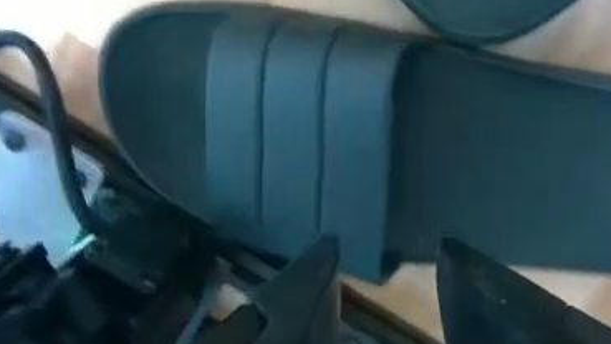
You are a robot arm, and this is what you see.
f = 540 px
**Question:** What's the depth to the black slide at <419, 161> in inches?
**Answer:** 8.4 inches

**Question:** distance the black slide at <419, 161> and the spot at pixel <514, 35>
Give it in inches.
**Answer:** 2.3 inches

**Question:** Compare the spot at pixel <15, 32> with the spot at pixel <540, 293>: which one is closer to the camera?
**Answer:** the spot at pixel <540, 293>

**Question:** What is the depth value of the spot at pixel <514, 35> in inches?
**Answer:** 7.5 inches

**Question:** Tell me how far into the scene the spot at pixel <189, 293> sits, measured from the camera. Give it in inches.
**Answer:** 9.0 inches

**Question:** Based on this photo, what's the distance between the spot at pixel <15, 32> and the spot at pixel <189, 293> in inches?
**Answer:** 5.2 inches

